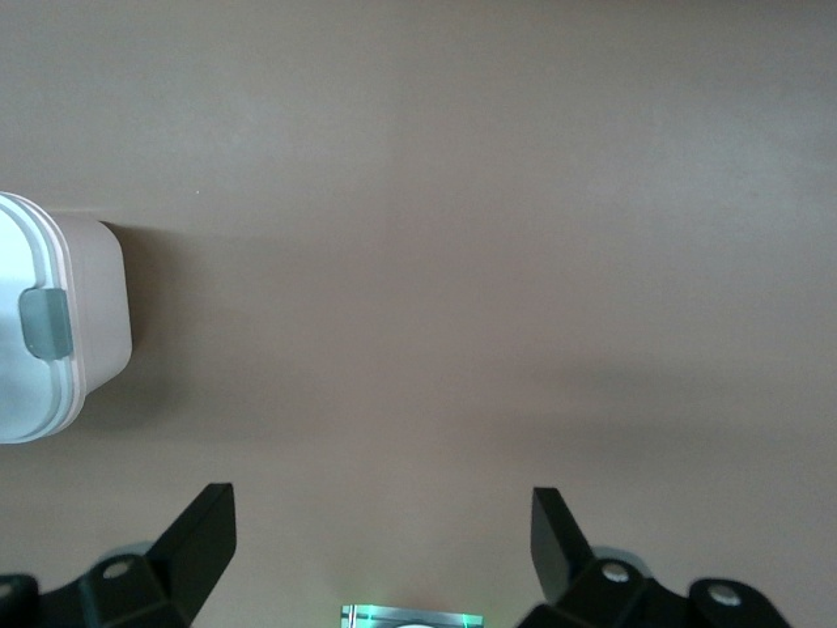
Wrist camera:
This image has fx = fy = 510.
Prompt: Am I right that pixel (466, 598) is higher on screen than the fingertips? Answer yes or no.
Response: No.

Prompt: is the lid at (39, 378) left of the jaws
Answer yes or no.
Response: Yes.

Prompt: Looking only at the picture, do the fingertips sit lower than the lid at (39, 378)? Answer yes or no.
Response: Yes.

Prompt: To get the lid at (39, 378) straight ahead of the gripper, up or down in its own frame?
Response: Down.

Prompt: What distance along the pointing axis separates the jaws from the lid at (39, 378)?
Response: 29.4 cm.

